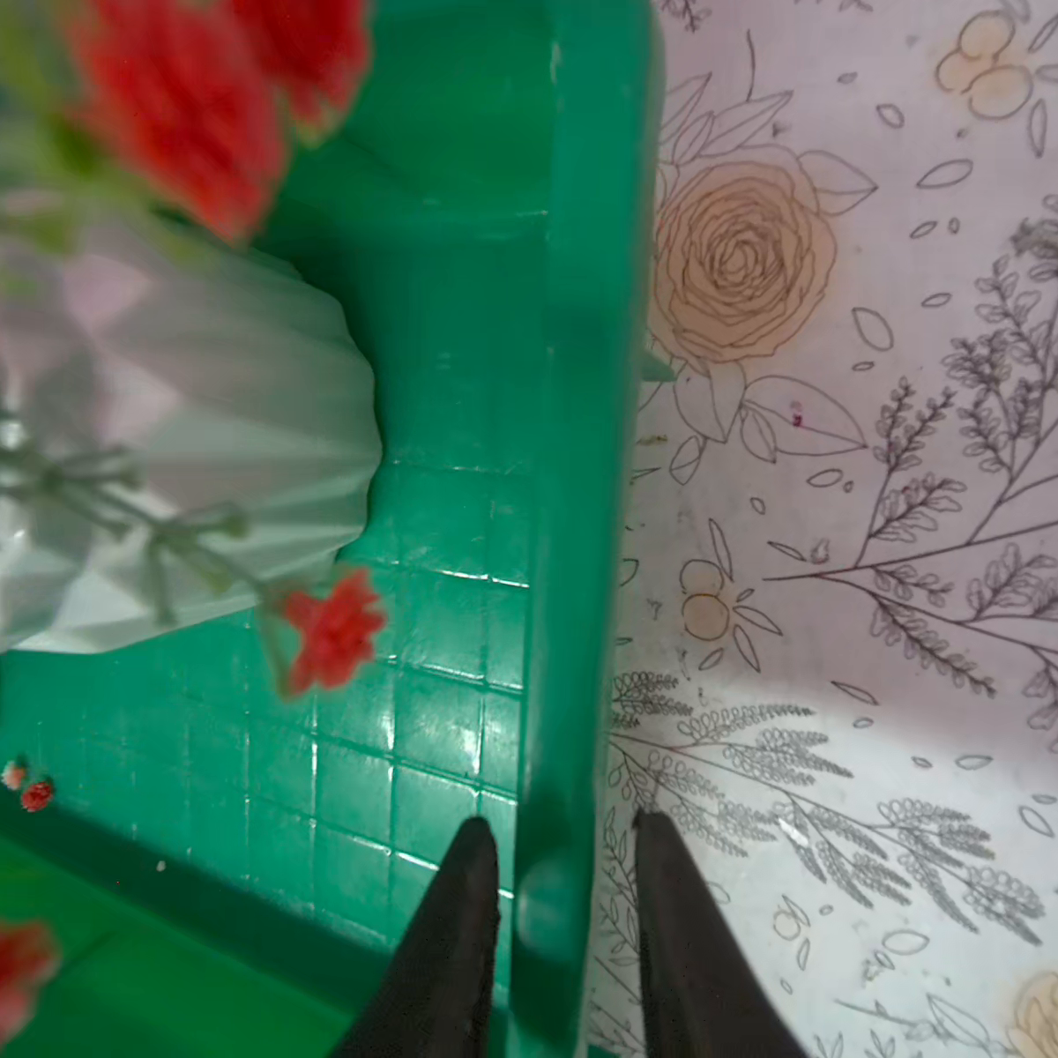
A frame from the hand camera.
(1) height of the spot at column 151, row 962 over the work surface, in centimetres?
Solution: It's 1.7 cm up.
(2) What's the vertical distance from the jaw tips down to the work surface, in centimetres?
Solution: I'd estimate 5.2 cm.
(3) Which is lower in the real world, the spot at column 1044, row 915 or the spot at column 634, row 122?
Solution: It's the spot at column 1044, row 915.
